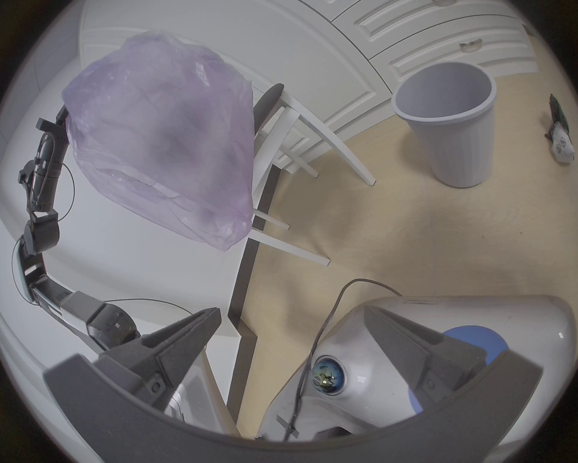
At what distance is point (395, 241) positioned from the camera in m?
0.387

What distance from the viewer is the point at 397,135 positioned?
0.465 m

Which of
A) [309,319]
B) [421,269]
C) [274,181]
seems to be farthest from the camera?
[274,181]

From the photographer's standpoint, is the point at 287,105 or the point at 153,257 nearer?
the point at 287,105

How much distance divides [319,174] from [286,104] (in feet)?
1.790

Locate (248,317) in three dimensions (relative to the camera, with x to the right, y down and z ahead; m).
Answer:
(-0.256, 0.541, 0.900)

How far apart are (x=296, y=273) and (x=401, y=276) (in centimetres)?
44.4

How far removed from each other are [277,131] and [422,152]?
460mm

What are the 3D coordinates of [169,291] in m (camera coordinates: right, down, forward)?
(-0.730, 0.366, 0.772)

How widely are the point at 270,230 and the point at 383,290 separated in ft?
2.696

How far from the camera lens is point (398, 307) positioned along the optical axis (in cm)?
15.5

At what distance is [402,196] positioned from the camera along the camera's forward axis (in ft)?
1.326

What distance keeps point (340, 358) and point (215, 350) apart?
2.457 feet

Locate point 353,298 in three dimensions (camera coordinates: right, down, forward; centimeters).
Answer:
(19.7, 20.2, 43.5)

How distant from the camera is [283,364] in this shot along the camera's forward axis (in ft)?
1.764

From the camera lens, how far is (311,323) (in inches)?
20.55

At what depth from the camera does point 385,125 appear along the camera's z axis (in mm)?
527

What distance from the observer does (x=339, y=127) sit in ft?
2.119

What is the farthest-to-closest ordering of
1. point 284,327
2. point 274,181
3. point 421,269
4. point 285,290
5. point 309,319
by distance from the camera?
point 274,181, point 285,290, point 284,327, point 309,319, point 421,269

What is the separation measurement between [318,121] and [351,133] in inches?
17.15

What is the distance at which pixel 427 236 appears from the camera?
31.6 cm

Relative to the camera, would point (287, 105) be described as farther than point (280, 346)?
No
